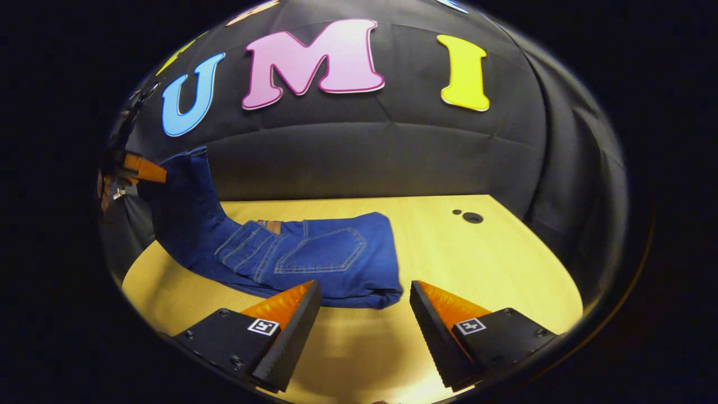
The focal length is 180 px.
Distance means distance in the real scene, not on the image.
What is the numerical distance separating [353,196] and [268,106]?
385 mm

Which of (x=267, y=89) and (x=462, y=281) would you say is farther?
(x=267, y=89)

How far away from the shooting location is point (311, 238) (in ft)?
1.07

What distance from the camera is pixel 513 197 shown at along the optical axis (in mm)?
487

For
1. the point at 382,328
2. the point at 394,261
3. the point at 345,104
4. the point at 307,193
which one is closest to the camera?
the point at 382,328

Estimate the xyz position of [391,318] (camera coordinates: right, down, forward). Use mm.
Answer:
(41, 166, 190)

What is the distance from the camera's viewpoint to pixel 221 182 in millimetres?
497

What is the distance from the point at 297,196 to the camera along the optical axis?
1.782ft

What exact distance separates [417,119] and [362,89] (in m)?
0.15

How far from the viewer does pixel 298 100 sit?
34.4 cm

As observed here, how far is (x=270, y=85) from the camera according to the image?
0.31 meters

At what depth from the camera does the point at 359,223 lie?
32.3cm

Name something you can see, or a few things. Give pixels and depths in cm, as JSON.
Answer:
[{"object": "tabletop", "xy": [477, 264], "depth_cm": 25.2}, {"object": "back pocket", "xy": [322, 252], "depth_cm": 26.4}]

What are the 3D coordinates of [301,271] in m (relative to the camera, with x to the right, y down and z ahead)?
(-0.085, 0.107, 0.234)

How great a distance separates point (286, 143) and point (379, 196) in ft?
1.04

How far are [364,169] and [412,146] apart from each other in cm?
14.6

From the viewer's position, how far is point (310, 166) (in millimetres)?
473
